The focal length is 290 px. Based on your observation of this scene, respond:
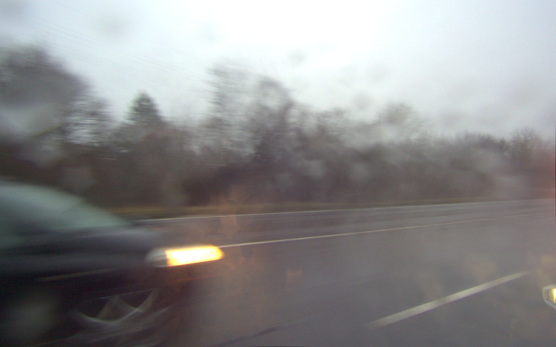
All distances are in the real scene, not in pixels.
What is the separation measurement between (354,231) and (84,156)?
13512 millimetres

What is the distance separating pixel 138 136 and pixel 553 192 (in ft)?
119

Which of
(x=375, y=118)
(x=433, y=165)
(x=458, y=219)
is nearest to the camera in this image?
(x=458, y=219)

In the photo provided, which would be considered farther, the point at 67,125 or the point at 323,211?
the point at 67,125

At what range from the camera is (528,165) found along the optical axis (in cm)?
2571

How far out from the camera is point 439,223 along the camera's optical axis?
31.3ft

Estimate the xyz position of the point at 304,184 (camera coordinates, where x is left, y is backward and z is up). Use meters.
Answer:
(-1.87, -21.54, -0.67)

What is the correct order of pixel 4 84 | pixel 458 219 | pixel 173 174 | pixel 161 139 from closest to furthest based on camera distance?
pixel 458 219 → pixel 161 139 → pixel 173 174 → pixel 4 84

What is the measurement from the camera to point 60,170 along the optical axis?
1271 cm

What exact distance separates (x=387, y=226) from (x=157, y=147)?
11878 millimetres

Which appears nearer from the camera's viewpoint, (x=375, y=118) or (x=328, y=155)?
(x=328, y=155)

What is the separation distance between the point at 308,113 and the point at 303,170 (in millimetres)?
4238

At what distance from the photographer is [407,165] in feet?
87.2

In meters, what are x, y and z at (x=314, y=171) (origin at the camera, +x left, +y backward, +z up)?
(-2.52, -20.91, 0.33)

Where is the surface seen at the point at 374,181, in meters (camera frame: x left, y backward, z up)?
(-9.08, -27.54, -0.57)

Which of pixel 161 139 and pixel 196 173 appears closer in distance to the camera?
pixel 161 139

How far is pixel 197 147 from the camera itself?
19.8 metres

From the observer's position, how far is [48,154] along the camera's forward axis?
14.7 meters

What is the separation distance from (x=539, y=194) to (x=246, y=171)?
26.6 metres

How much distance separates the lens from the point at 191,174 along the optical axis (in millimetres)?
18595

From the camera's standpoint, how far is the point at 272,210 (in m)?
12.2

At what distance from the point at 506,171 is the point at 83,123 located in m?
43.4

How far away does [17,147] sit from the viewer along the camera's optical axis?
11.7 metres
